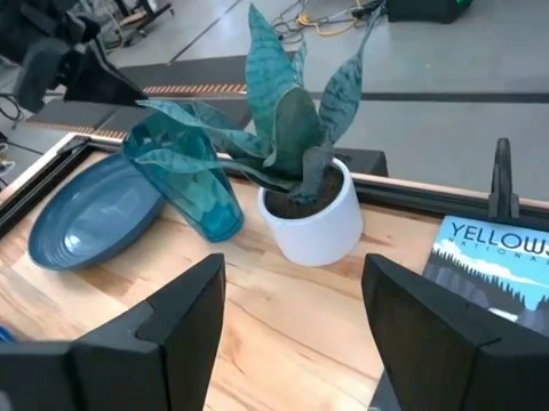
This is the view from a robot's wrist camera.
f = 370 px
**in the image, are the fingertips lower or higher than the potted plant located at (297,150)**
lower

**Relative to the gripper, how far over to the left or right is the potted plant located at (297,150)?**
right: 2 cm

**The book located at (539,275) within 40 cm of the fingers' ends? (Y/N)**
Y

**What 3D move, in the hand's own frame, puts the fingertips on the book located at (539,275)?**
right: 22 cm; down: 10 cm; forward: 17 cm

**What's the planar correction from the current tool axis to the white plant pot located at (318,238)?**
right: 5 cm; down: 10 cm

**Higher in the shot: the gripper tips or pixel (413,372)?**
the gripper tips

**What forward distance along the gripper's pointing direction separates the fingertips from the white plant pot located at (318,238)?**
around 24 cm

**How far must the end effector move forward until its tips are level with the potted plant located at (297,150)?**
around 18 cm

